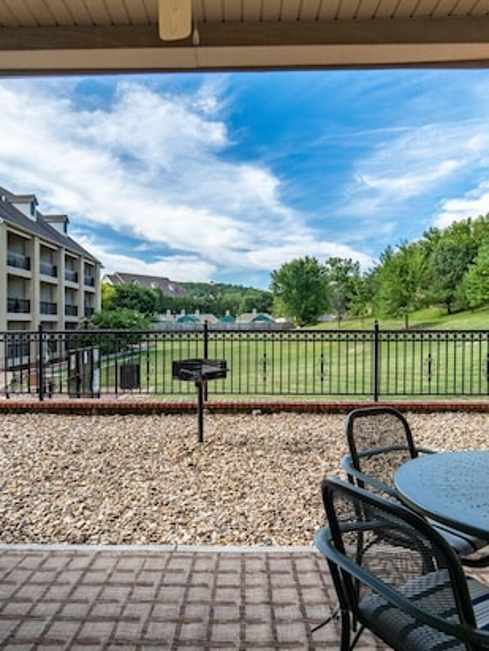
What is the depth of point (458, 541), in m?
1.766
